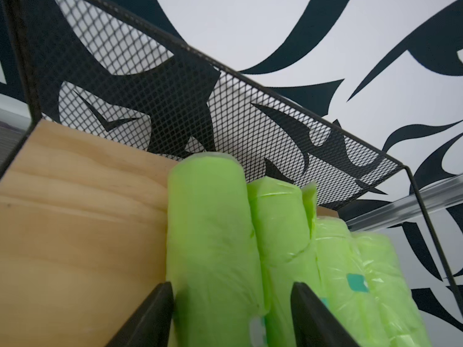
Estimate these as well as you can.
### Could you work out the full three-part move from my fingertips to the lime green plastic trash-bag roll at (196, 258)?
left: 1.8 cm / up: 1.6 cm / forward: 0.4 cm

